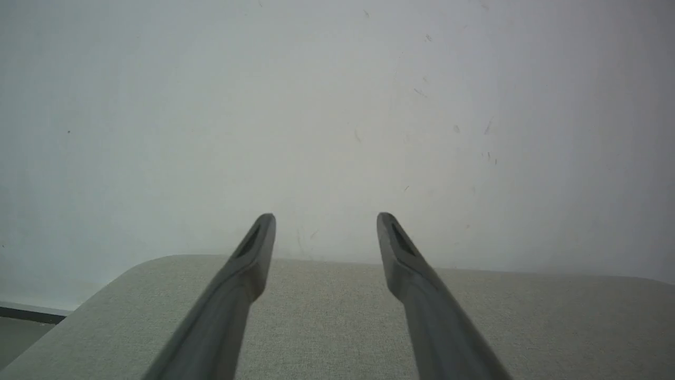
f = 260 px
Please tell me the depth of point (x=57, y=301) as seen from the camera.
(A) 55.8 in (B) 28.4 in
B
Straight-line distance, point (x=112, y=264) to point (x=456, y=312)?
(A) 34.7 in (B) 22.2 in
A
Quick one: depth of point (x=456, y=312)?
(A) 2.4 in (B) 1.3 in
A
